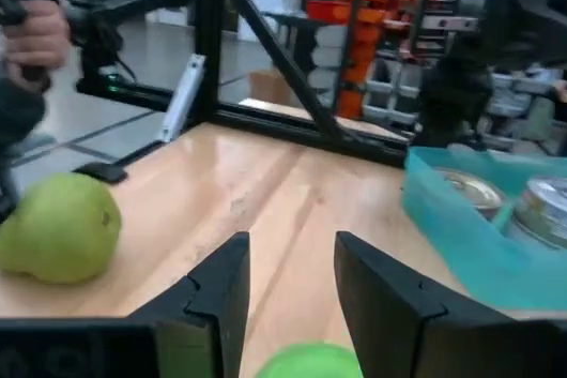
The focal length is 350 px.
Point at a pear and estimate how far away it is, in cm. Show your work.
Location: (55, 240)
Edge pixels: (43, 281), (71, 173)
Apparent span = √((71 - 43)² + (281 - 173)²) = 112 px
Real span ≈ 7.8 cm
Depth = focal length × real span / apparent span = 350 × 7.8 / 112 = 24.4 cm
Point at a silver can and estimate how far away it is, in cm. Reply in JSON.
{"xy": [553, 218], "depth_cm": 30.3}
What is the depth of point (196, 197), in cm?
38.5
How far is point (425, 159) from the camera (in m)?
0.403
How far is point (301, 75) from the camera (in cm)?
51.3
